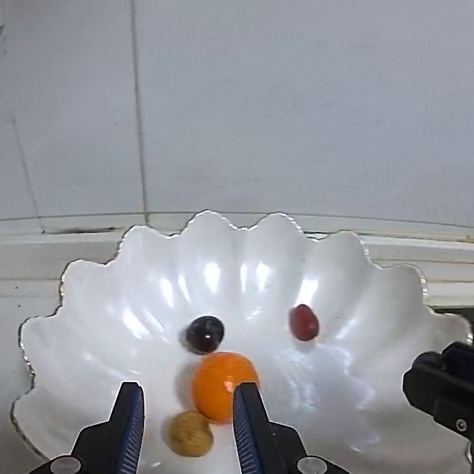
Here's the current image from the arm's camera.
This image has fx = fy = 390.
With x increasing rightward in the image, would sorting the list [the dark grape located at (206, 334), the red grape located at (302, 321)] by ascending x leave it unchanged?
yes
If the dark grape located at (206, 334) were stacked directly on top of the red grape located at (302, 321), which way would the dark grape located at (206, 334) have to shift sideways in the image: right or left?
right
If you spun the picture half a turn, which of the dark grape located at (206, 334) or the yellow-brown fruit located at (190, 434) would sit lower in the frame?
the dark grape
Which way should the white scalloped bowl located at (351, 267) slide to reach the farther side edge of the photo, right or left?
left
